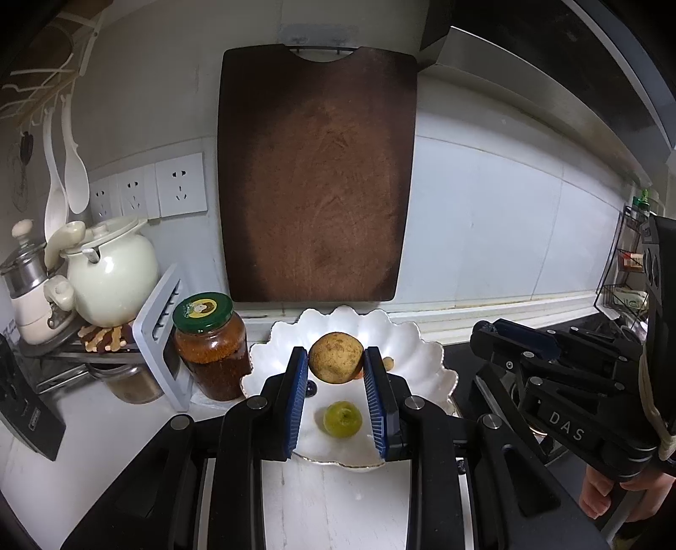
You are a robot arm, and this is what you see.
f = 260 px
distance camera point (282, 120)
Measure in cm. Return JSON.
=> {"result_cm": 27.5}
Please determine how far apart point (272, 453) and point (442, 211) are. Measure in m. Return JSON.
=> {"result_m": 0.418}
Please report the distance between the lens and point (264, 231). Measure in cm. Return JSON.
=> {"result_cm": 34.7}
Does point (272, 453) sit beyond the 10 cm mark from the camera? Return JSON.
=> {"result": false}
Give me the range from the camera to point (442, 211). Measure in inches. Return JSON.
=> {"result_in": 15.3}
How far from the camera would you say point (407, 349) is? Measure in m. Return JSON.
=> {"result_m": 0.400}
